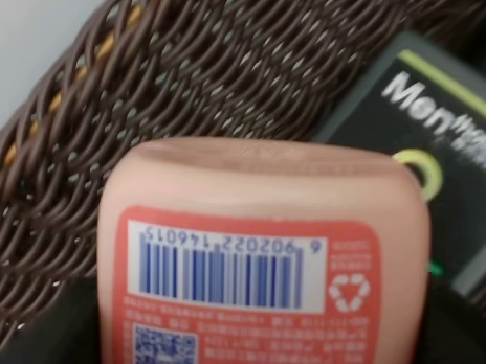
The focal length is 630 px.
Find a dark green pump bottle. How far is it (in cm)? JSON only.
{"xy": [461, 171], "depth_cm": 17.4}
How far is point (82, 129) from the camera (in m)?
0.180
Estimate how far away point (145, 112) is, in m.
0.189
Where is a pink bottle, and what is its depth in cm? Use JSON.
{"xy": [262, 265], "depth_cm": 9.2}
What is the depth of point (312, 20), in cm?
20.2
